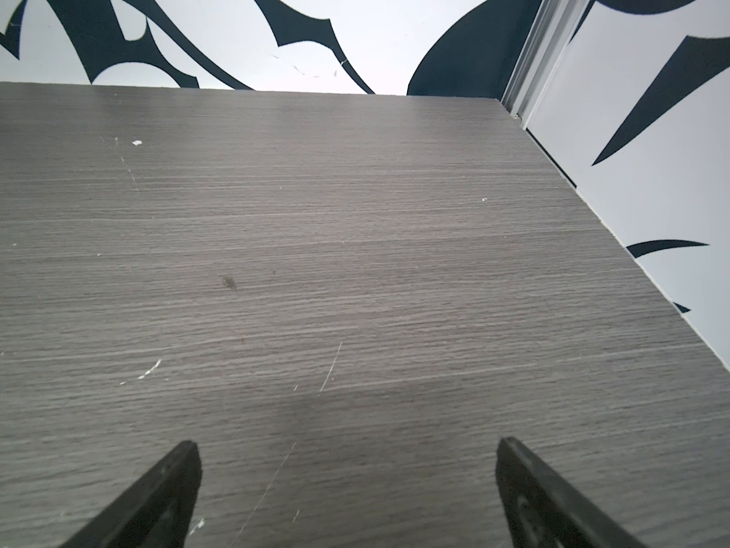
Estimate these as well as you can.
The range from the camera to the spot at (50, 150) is 249 mm.
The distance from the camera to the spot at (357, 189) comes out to 261 mm.
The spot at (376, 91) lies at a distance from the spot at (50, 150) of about 347 mm.
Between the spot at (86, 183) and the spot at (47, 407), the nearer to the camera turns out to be the spot at (47, 407).
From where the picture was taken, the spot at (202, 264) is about 193 mm away.
